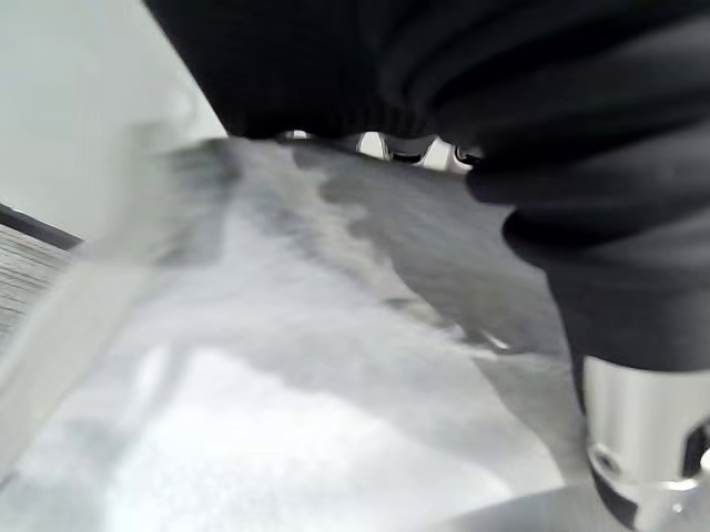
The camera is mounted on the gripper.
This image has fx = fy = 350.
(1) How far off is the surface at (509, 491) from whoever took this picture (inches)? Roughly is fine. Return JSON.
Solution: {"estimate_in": 4}
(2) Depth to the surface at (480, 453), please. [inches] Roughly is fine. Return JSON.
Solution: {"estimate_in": 4}
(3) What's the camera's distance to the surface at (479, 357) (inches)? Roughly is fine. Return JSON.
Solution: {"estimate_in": 5}
